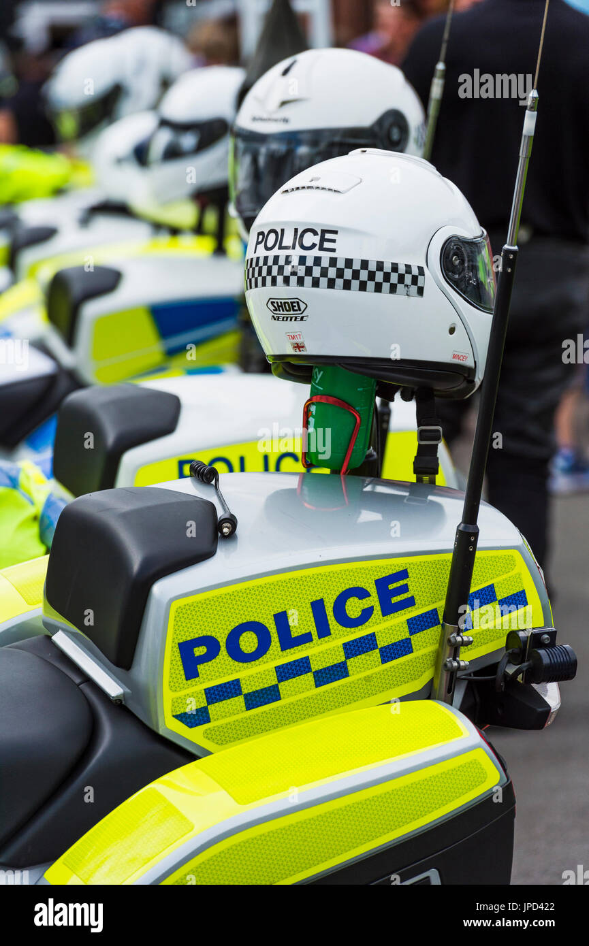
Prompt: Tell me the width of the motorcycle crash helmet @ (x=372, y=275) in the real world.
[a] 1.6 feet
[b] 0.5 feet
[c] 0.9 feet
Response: c

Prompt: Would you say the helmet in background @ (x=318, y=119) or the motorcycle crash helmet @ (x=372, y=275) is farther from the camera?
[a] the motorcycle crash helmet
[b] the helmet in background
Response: b

